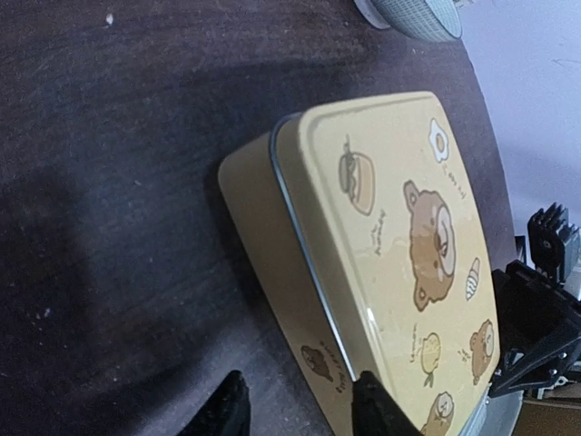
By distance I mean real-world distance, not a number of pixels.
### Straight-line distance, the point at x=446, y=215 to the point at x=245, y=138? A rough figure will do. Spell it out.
Ten centimetres.

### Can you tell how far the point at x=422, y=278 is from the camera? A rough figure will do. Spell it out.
Twelve centimetres.

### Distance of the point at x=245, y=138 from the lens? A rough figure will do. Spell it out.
Thirteen centimetres.

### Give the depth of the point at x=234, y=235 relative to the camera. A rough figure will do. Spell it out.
Twelve centimetres.

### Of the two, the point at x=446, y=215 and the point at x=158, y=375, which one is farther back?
The point at x=446, y=215.

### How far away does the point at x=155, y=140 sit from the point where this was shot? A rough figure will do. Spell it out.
Ten centimetres.

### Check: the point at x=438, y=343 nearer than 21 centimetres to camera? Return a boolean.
True

